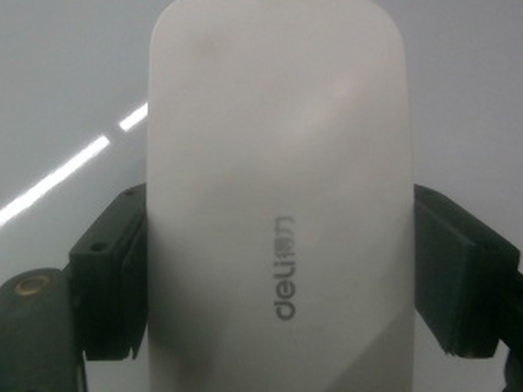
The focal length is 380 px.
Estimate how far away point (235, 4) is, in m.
0.089
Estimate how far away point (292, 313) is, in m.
0.086
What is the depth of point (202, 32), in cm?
8.9
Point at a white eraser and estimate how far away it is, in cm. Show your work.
Pixel: (280, 191)
Edge pixels: (148, 193), (412, 190)
Size in pixels = sqrt((412 - 148)^2 + (193 - 190)^2) = 264 px
Real size: about 6.2 cm
Depth = focal length * real size / size in pixels = 380 * 6.2 / 264 = 8.9 cm
